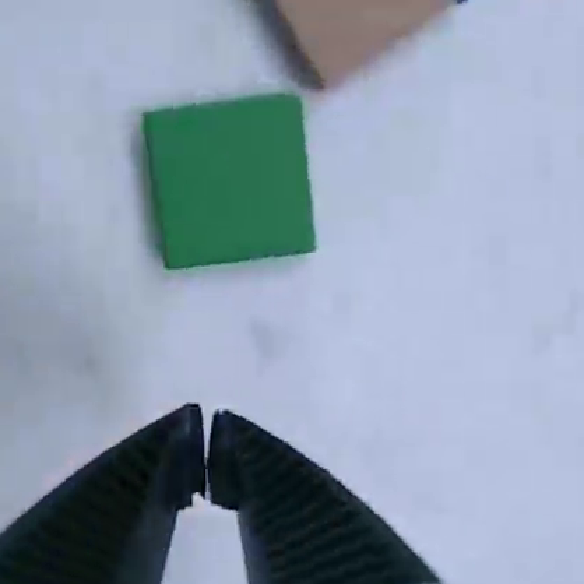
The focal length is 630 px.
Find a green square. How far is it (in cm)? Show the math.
Location: (231, 180)
Edges: (218, 100), (235, 263)
Span in pixels = √((235 − 218)² + (263 − 100)²) = 164 px
Actual span ≈ 3.6 cm
Distance from the camera = focal length × actual span ÷ span in pixels = 630 × 3.6 ÷ 164 = 13.8 cm
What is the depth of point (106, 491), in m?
0.10
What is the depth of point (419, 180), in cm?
15.6
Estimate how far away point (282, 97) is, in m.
0.14
